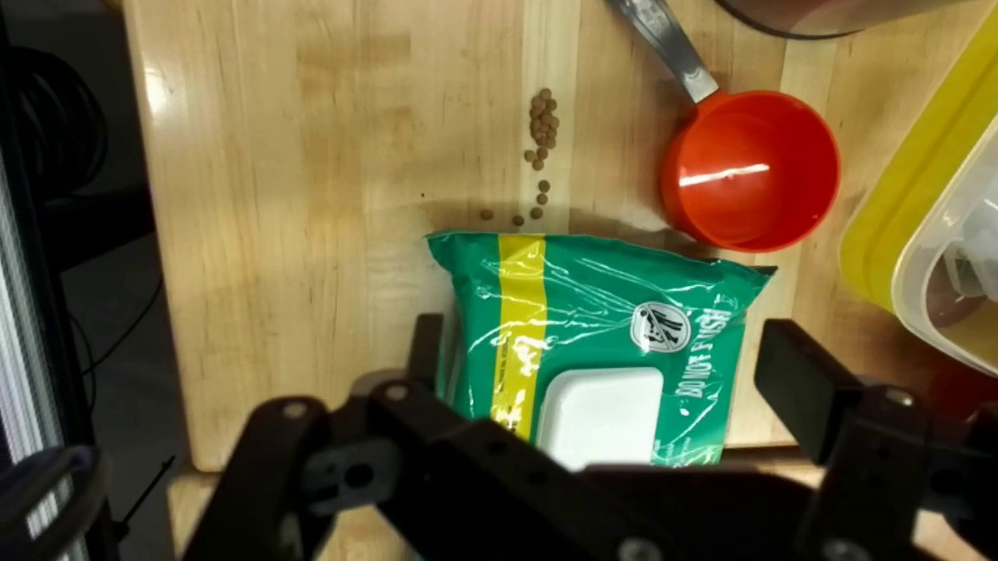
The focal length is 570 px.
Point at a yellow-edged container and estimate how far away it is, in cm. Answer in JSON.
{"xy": [897, 234], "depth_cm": 26.8}
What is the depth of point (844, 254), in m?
0.302
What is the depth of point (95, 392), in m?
1.262
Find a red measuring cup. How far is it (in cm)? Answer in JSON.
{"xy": [752, 172], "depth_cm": 28.2}
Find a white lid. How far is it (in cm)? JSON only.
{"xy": [605, 413], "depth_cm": 27.4}
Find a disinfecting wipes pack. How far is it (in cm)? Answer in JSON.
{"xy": [593, 287], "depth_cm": 26.8}
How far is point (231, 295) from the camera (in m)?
0.294
